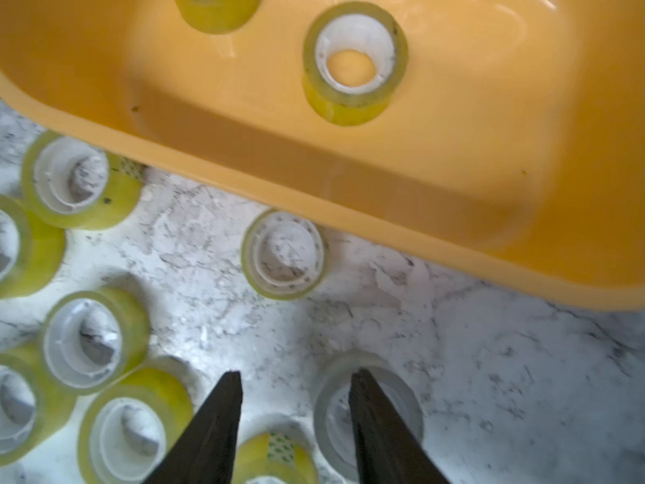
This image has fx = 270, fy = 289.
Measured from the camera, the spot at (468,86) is 0.149 m away.
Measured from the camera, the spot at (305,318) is 0.138 m away.
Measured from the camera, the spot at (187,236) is 0.136 m away.
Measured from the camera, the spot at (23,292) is 0.119 m away.
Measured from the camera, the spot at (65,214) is 0.116 m away.
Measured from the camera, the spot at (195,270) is 0.136 m away.
